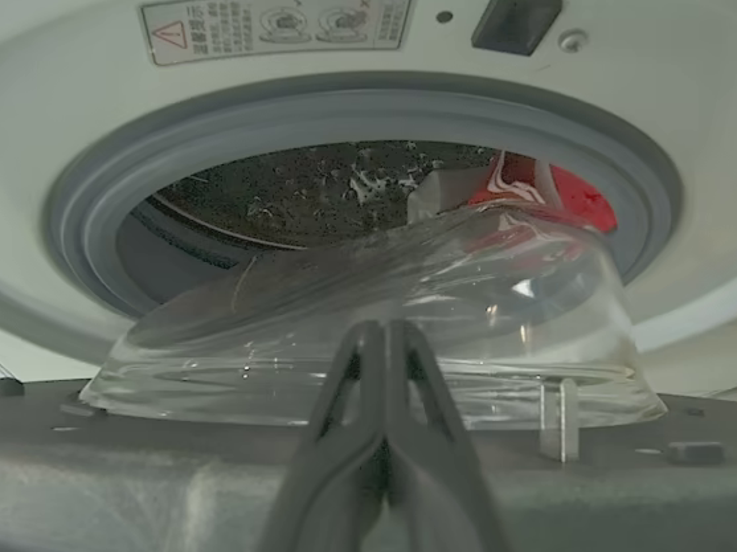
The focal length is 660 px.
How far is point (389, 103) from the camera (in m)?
0.217
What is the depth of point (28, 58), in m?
0.200
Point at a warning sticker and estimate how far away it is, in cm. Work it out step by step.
Pixel: (322, 20)
Endpoints: (146, 34), (409, 14)
Size in pixels = sqrt((409 - 146)^2 + (34 - 14)^2) = 264 px
Physical size: about 7.6 cm
Depth = focal length * physical size / size in pixels = 660 * 7.6 / 264 = 19.0 cm
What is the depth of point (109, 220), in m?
0.288
